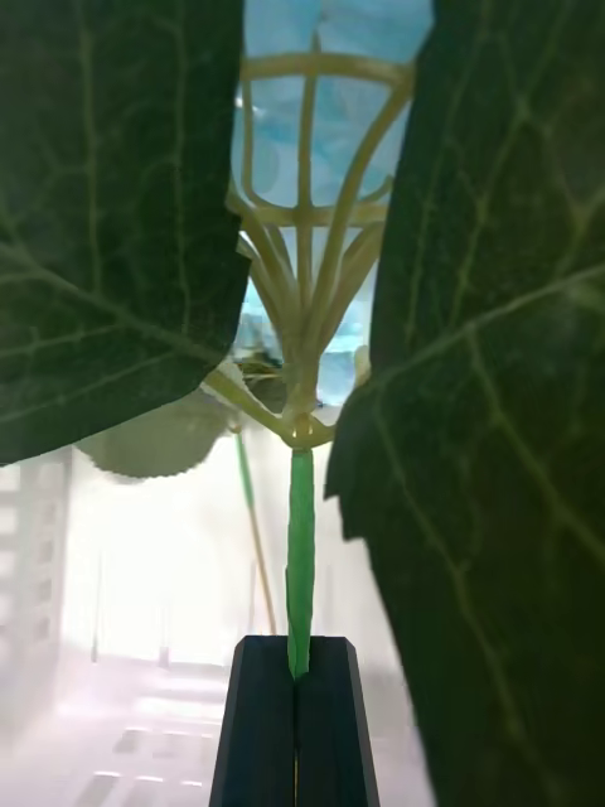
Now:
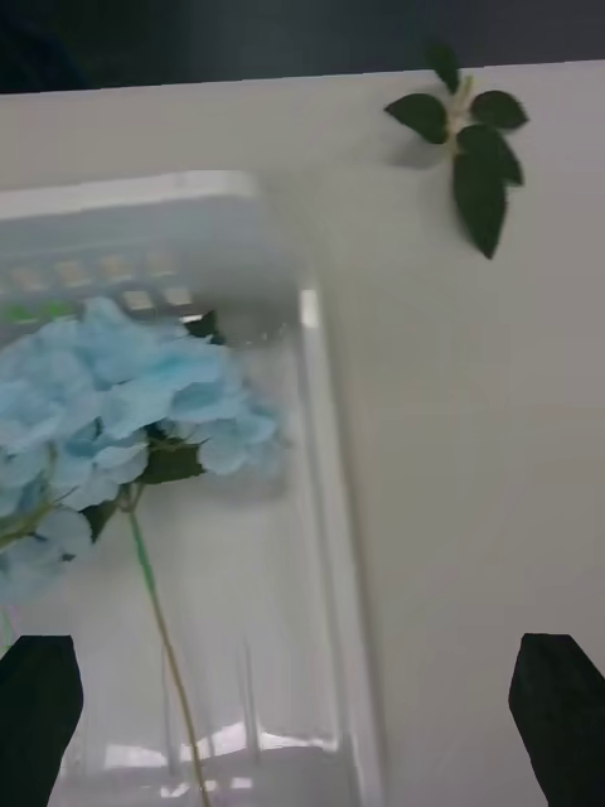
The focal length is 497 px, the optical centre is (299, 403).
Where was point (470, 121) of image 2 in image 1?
out of view
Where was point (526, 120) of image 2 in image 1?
out of view
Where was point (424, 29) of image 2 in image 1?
out of view
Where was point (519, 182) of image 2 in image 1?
out of view
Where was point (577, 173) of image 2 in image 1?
out of view
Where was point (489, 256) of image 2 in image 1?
out of view
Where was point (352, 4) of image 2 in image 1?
out of view
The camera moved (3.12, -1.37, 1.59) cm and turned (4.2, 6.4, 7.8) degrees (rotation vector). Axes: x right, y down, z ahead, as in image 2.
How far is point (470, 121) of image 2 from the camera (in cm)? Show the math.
Match in image 1: out of view, so can't triangulate
Estimated depth: about 36.2 cm
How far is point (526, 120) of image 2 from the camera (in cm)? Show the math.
Match in image 1: out of view, so can't triangulate
Estimated depth: about 36.4 cm
